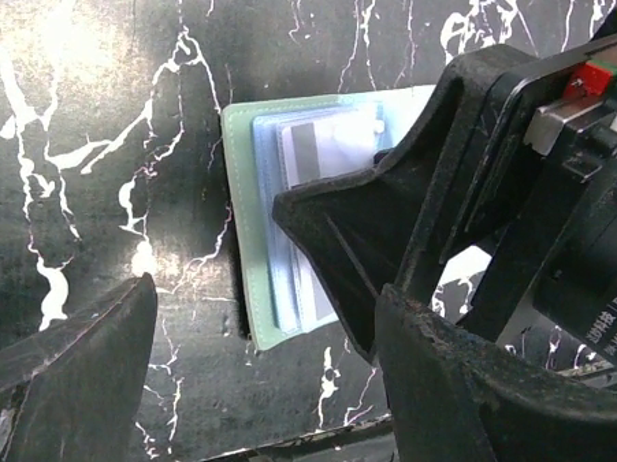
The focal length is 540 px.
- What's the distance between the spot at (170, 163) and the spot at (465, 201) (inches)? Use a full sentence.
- Measured point to point, the spot at (170, 163) and the spot at (465, 201) are 5 inches apart.
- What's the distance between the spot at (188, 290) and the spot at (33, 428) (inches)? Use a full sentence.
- Measured point to point, the spot at (188, 290) and the spot at (33, 428) are 6 inches apart.
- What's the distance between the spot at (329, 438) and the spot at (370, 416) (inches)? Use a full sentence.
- Measured point to point, the spot at (329, 438) and the spot at (370, 416) are 1 inch apart.
